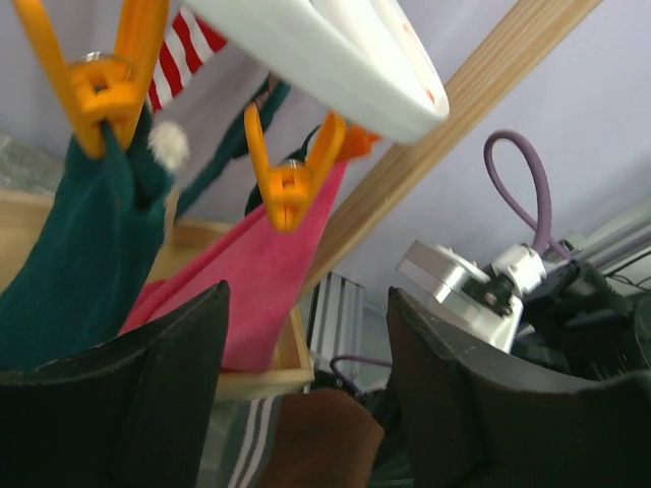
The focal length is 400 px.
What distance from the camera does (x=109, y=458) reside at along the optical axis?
6.9 cm

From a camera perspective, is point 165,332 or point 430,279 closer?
point 165,332

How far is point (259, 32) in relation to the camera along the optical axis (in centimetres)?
8.3

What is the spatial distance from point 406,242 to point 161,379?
589mm

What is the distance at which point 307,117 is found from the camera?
510 mm

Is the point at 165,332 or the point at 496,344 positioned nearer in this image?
the point at 165,332

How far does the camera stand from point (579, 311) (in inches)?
10.70

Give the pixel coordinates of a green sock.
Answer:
(81, 255)

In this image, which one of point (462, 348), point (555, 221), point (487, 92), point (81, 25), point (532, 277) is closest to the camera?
point (462, 348)

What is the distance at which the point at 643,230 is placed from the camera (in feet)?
1.779

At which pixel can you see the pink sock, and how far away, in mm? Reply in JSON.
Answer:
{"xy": [253, 275], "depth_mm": 351}

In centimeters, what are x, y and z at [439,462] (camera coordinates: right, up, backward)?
(2.4, -4.6, -8.3)

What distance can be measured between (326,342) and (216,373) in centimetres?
50.3

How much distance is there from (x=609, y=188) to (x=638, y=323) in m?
0.450

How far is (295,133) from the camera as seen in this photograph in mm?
526

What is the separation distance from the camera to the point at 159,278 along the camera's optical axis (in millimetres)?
530

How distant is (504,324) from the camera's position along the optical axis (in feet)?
0.689

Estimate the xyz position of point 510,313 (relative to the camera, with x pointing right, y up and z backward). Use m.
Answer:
(0.098, -0.035, -0.208)

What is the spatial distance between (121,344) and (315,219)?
22.8 cm

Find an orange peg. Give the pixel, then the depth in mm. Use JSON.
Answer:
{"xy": [290, 179], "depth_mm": 146}
